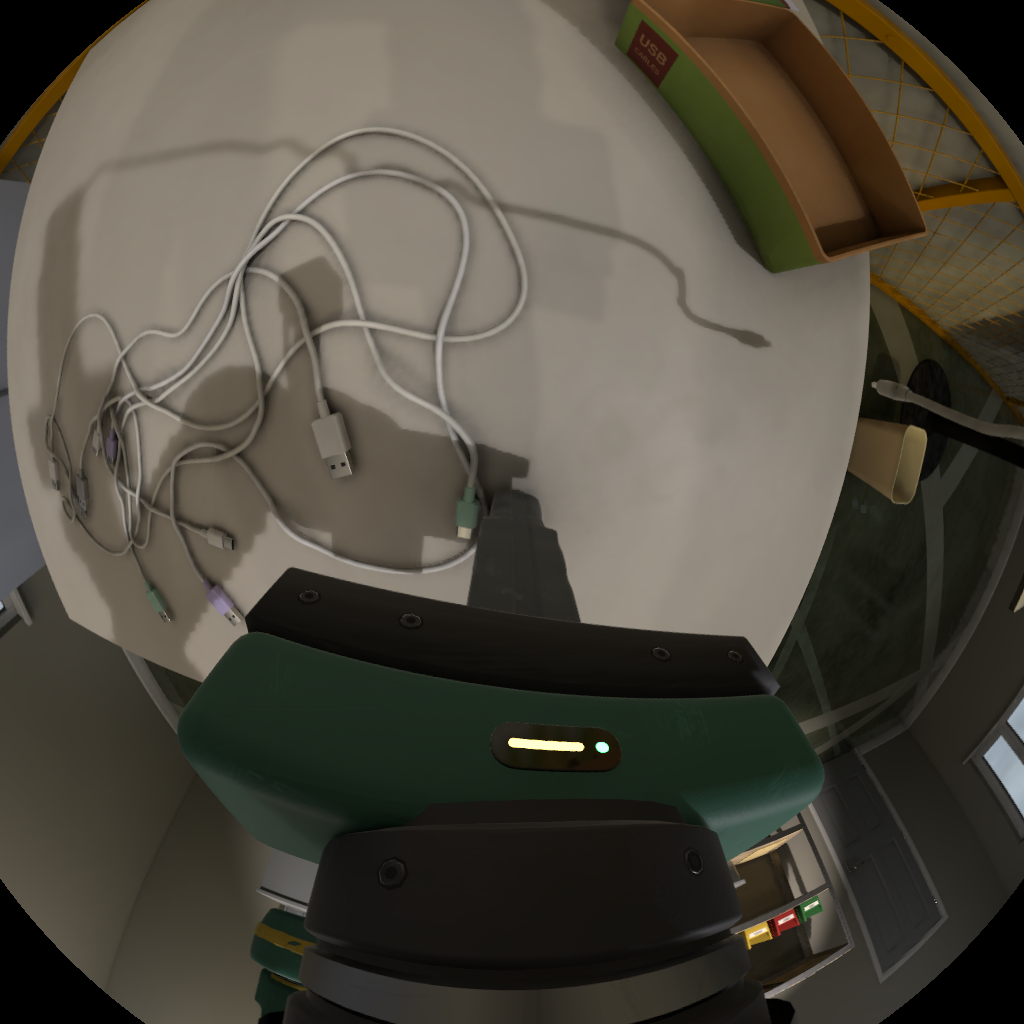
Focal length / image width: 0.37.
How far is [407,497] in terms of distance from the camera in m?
0.183

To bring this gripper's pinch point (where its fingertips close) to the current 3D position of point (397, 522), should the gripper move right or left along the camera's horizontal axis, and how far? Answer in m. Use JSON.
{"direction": "left", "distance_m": 0.059}

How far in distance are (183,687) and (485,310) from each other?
2485 mm

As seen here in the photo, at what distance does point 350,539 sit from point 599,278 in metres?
0.179

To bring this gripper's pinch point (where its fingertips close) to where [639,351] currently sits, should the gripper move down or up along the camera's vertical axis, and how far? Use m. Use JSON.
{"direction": "up", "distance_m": 0.075}

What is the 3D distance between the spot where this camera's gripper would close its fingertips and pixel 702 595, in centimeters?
12.8

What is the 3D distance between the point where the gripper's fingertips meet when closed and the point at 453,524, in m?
0.030

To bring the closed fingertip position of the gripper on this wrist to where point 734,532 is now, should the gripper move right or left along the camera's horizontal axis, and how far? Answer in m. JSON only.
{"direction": "right", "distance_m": 0.127}

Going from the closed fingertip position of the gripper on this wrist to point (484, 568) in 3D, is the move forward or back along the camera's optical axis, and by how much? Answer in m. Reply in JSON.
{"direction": "back", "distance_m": 0.076}

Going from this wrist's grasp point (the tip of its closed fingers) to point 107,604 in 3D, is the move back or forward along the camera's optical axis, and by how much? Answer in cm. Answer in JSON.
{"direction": "forward", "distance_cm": 3.6}

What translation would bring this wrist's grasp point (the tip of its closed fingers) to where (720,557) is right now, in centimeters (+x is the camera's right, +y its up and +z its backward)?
(12.1, -2.5, -1.2)

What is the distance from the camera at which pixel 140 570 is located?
19.9cm

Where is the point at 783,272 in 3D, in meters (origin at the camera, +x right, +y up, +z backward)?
(0.143, 0.126, -0.135)

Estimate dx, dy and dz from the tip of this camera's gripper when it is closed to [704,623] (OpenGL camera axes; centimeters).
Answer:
(12.4, -7.1, -3.1)

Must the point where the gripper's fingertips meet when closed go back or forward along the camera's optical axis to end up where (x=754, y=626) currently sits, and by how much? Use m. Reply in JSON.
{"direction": "forward", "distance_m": 0.035}

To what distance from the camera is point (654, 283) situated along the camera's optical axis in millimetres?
144

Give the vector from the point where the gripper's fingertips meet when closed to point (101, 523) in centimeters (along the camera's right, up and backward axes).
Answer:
(-35.2, -0.8, -0.2)

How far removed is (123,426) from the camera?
0.157 metres

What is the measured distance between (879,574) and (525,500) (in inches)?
77.79

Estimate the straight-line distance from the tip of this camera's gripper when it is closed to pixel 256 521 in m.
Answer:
0.150
